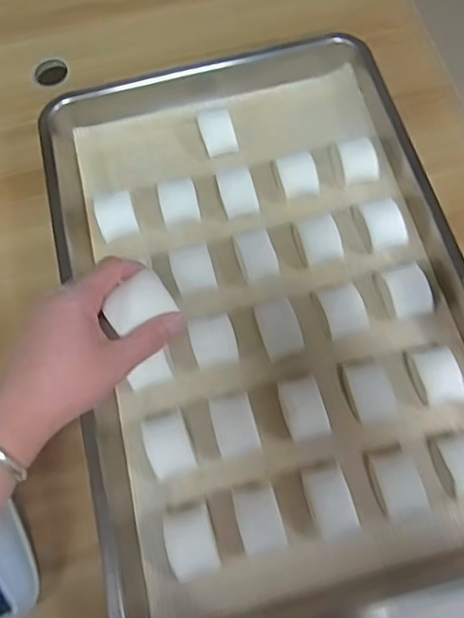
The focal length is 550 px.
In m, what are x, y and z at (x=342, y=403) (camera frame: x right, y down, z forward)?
(0.110, 0.094, 0.544)

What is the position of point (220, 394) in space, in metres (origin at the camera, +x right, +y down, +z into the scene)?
(-0.011, 0.084, 0.547)

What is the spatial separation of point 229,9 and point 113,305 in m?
0.581

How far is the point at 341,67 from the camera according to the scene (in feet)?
2.199

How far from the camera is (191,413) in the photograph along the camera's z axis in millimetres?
544

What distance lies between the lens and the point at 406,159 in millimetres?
590

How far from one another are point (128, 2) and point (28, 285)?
0.443 meters

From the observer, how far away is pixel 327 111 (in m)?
0.663

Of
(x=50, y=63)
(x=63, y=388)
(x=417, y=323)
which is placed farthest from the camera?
(x=50, y=63)

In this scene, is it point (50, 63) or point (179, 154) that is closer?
point (179, 154)

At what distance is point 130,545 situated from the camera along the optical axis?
509mm

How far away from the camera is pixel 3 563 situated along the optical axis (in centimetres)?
49.6

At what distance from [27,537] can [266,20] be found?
27.65 inches

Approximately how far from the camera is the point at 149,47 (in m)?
0.762

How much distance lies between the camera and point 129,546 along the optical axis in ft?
1.668

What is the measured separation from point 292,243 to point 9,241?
1.100ft

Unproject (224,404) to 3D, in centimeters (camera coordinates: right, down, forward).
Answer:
(-0.7, 9.0, 52.2)

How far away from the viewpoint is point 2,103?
73.6 cm

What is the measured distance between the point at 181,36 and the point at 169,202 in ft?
1.026

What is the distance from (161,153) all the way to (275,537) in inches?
17.21

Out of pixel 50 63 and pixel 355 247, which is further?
pixel 50 63

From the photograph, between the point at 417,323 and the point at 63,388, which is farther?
the point at 417,323

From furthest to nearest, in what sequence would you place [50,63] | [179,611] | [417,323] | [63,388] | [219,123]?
1. [50,63]
2. [219,123]
3. [417,323]
4. [179,611]
5. [63,388]
